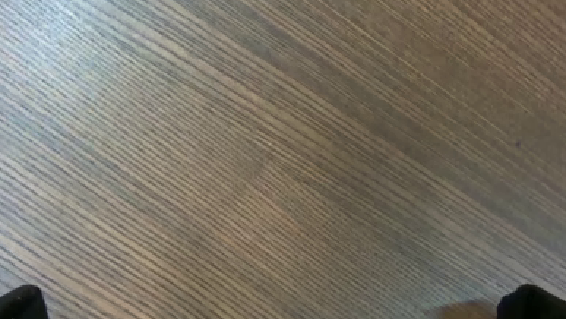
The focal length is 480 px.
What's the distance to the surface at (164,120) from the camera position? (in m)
Estimated at 0.198 m.
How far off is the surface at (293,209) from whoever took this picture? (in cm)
It's roughly 21.0 cm from the lens.
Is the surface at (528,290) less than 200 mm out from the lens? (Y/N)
Y
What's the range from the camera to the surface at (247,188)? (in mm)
It's roughly 206 mm from the lens.
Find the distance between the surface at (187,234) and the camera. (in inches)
Depth: 8.0 in.
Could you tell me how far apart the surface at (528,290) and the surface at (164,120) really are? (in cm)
About 15.0 cm.
